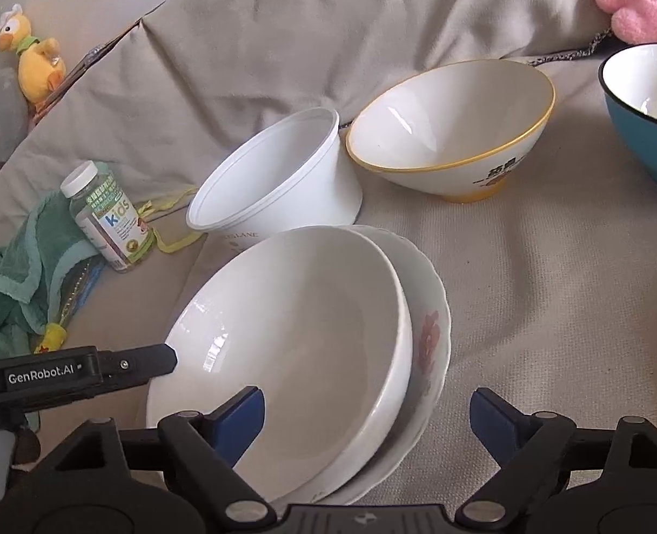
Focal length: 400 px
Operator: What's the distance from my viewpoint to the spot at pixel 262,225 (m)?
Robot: 0.274 m
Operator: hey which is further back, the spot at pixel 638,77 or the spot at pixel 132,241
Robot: the spot at pixel 132,241
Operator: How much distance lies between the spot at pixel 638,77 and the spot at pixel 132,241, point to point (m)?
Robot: 0.595 m
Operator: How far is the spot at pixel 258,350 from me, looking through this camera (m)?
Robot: 0.211 m
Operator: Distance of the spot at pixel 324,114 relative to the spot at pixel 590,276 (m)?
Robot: 0.233 m
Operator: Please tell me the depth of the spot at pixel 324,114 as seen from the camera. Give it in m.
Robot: 0.318 m
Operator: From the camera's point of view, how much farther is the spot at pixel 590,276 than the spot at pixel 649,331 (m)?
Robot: 0.038 m
